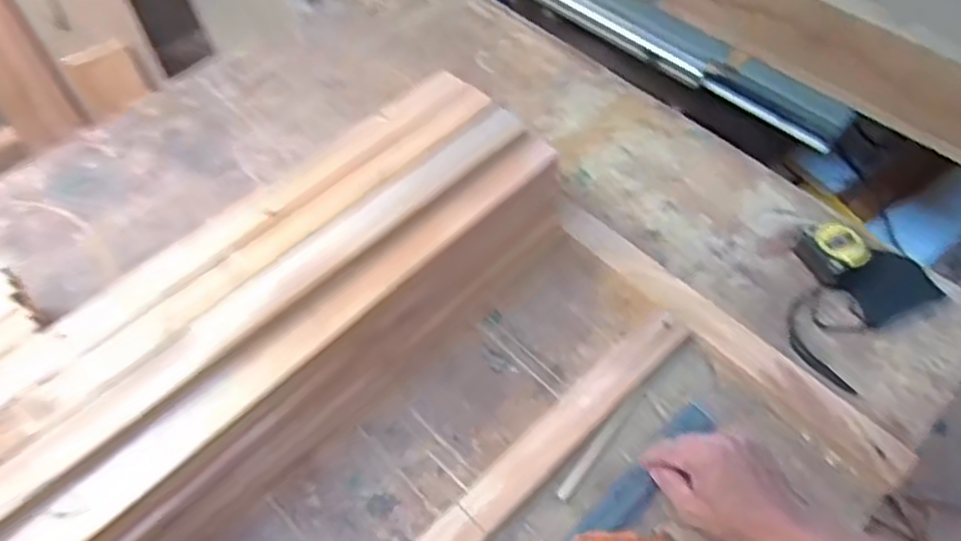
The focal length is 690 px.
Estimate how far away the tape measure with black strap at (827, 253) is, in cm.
76.6
